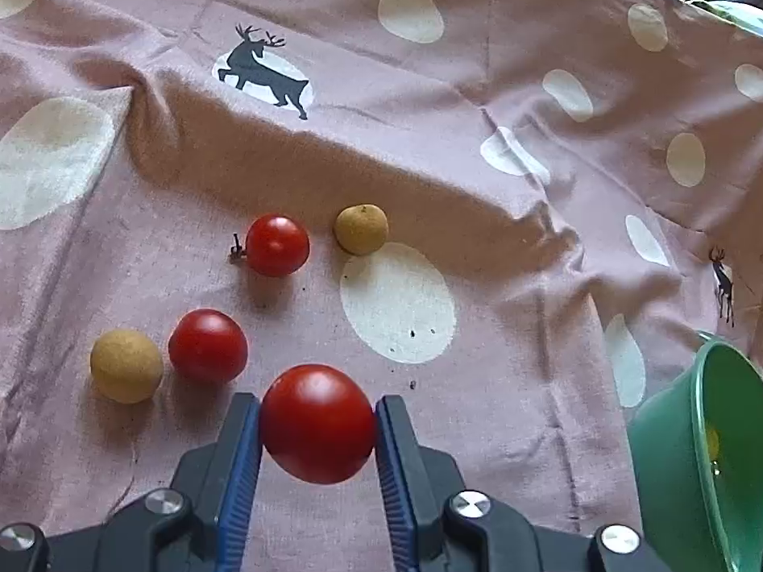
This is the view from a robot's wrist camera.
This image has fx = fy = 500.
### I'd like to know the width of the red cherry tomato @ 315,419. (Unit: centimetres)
3.0 cm.

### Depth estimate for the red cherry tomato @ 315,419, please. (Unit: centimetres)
10.9 cm.

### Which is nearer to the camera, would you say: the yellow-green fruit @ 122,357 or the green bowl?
The yellow-green fruit.

